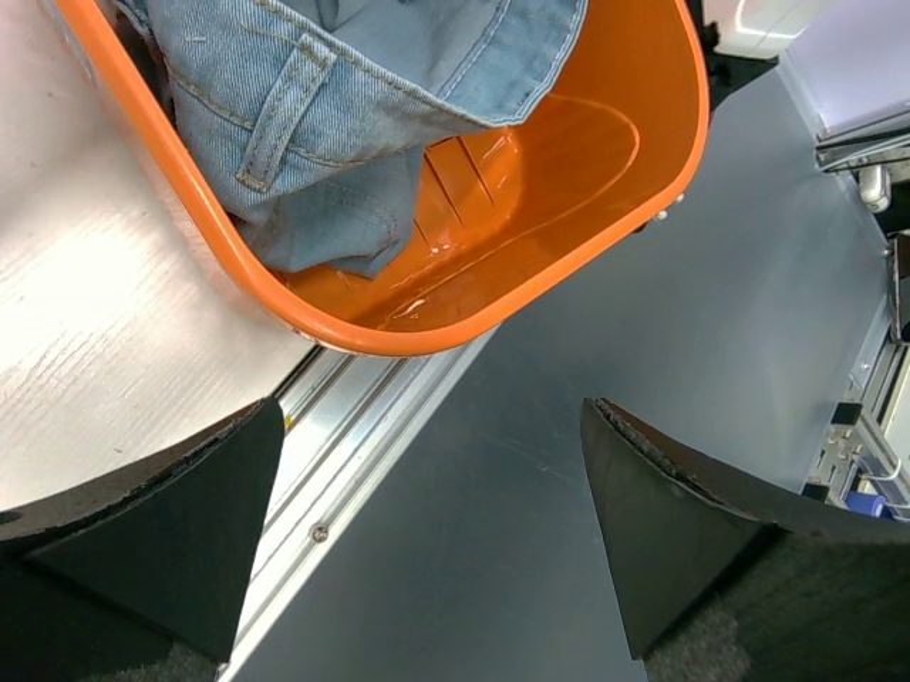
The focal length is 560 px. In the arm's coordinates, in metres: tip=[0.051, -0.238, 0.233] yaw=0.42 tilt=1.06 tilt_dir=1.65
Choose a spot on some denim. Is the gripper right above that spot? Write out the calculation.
Denim: pixel (326, 100)
Where the gripper would land: (263, 399)
Offset right in the picture ≈ -0.018 m, ignoring height (the point only appears right of the landing spot because of the viewpoint)
Offset up in the picture ≈ 0.104 m
Picture right, in the arm's axes = (cos(yaw), sin(yaw)) = (cos(0.42), sin(0.42)) = (0.913, 0.408)
Picture up, in the arm's axes = (-sin(yaw), cos(yaw)) = (-0.408, 0.913)
Move = offset right × picture right + offset up × picture up = -0.018 × (0.913, 0.408) + 0.104 × (-0.408, 0.913) = (-0.059, 0.088) m
Target = tip + move = (0.051, -0.238) + (-0.059, 0.088) = (-0.008, -0.150) m
Length of the move = √((-0.059)² + 0.088²) = 0.106 m
Lined up (within 0.02 m)? 0.106 ≥ 0.02, so no
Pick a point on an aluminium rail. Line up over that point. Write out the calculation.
Aluminium rail: pixel (368, 441)
Where the gripper would land: (263, 399)
Offset right in the picture ≈ 0.071 m
Offset up in the picture ≈ -0.028 m
Picture right, in the arm's axes = (cos(yaw), sin(yaw)) = (cos(0.42), sin(0.42)) = (0.913, 0.408)
Picture up, in the arm's axes = (-sin(yaw), cos(yaw)) = (-0.408, 0.913)
Move = offset right × picture right + offset up × picture up = 0.071 × (0.913, 0.408) + (-0.028) × (-0.408, 0.913) = (0.076, 0.003) m
Target = tip + move = (0.051, -0.238) + (0.076, 0.003) = (0.127, -0.235) m
Length of the move = √(0.076² + 0.003²) = 0.076 m
Lined up before moving (within 0.02 m)? 0.076 ≥ 0.02, so no
